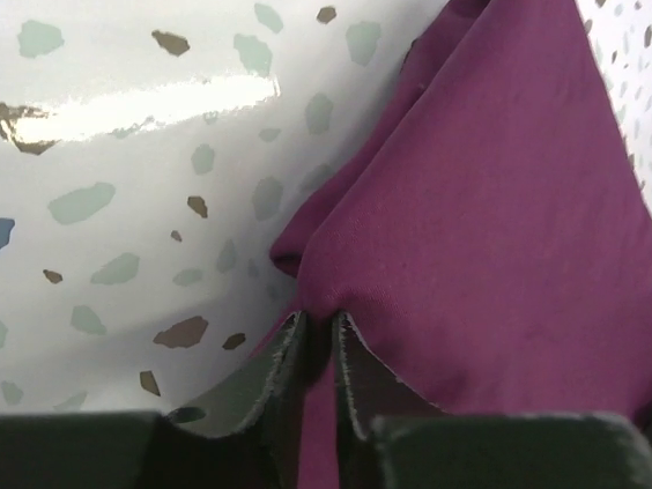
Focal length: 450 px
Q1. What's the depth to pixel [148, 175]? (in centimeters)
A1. about 16.6 centimeters

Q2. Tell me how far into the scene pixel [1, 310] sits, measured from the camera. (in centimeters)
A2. about 14.6 centimeters

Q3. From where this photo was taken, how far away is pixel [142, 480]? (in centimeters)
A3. about 3.5 centimeters

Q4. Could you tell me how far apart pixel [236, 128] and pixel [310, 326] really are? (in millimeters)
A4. about 86 millimeters

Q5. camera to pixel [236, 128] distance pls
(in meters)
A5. about 0.182 meters

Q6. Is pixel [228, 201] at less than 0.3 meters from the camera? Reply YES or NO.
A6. YES

